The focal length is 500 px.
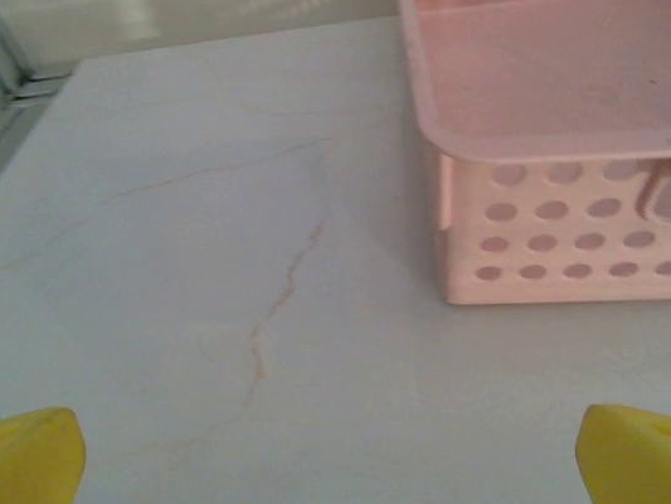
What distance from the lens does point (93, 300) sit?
221 millimetres

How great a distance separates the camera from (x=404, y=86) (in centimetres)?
30.7

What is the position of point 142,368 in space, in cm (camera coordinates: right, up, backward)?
(-7.6, -4.6, -19.3)

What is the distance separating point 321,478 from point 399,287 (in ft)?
0.262

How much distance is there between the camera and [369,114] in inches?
11.49

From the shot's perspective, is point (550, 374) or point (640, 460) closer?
point (640, 460)

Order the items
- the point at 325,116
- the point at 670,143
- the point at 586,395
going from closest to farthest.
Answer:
the point at 670,143
the point at 586,395
the point at 325,116

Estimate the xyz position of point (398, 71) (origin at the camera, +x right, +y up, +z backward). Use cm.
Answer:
(4.1, 11.7, -32.1)

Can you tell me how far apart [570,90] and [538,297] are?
5.99 inches

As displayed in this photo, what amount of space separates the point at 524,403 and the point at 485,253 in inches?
2.04

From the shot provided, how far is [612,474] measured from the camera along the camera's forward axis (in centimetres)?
8.6

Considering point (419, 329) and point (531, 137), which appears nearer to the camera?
point (531, 137)

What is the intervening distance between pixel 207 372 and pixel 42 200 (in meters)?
0.166

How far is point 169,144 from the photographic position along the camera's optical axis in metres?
0.299

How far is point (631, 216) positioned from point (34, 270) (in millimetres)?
253

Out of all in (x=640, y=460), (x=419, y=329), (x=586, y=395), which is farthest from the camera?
(x=419, y=329)

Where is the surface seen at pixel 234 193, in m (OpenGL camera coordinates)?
(-0.053, 0.031, -0.259)

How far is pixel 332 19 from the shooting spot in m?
0.415

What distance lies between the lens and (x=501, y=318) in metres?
0.189

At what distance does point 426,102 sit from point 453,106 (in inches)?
5.74

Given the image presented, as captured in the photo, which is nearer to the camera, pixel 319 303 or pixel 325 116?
pixel 319 303

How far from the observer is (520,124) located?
0.261 m

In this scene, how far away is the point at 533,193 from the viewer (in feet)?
0.455
